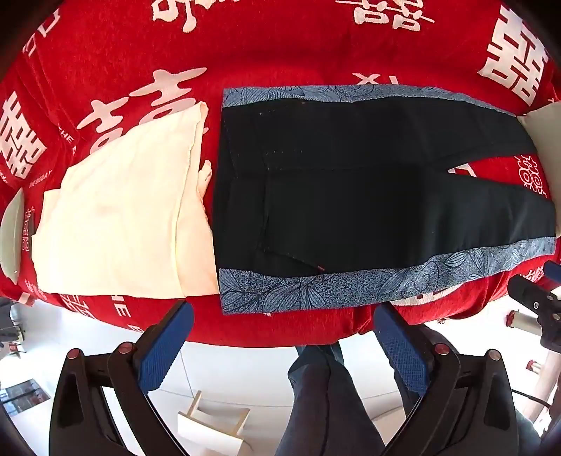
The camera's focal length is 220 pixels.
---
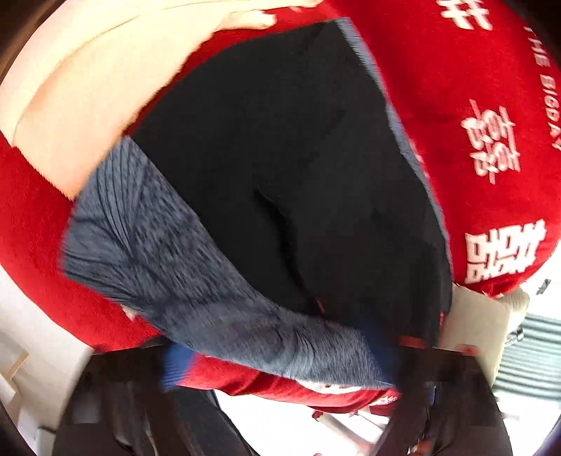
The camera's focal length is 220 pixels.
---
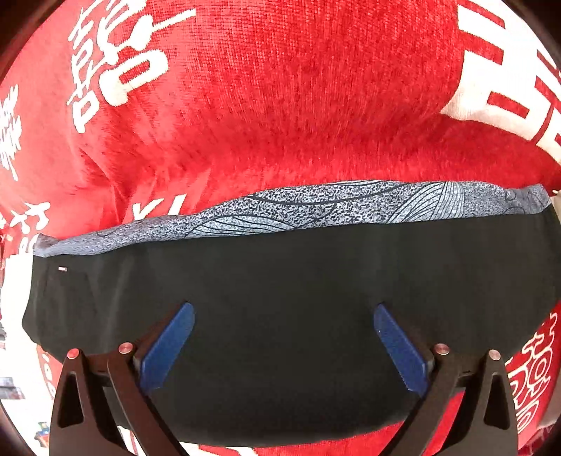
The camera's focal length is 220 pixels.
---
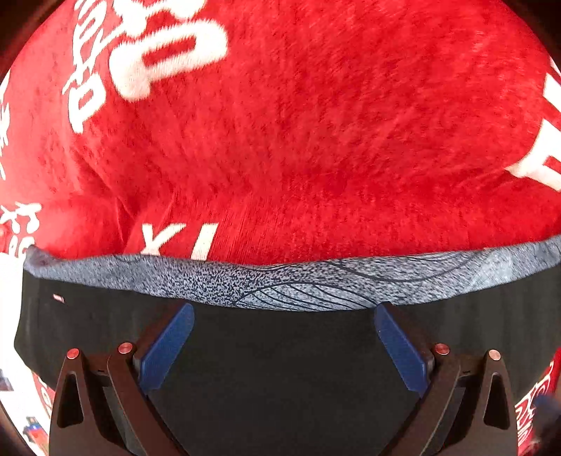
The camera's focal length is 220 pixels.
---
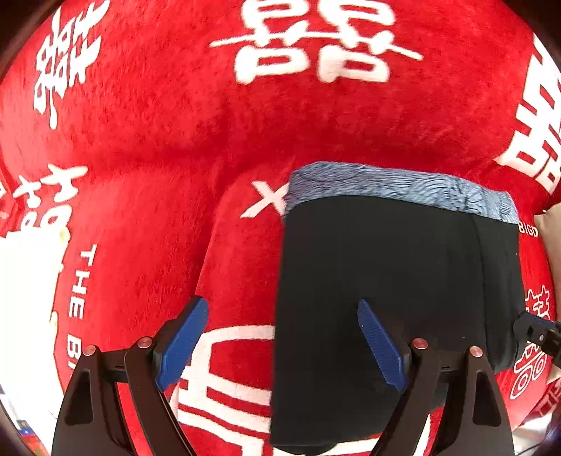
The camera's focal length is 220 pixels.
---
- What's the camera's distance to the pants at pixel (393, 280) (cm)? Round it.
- 12 cm
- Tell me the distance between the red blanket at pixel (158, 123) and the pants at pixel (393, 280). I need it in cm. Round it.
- 28 cm
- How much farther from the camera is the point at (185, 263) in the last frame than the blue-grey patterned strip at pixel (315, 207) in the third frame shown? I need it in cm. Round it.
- 7 cm
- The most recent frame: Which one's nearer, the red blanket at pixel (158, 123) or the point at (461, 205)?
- The point at (461, 205)
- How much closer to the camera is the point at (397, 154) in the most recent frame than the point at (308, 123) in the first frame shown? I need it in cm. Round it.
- 5 cm
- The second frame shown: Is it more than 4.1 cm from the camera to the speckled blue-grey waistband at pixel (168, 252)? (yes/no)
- Yes
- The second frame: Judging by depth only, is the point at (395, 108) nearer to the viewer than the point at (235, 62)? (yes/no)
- No
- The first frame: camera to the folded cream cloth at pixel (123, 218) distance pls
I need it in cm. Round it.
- 31 cm
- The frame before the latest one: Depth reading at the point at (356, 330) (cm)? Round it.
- 13 cm
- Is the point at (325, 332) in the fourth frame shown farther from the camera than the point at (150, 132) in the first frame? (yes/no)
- No
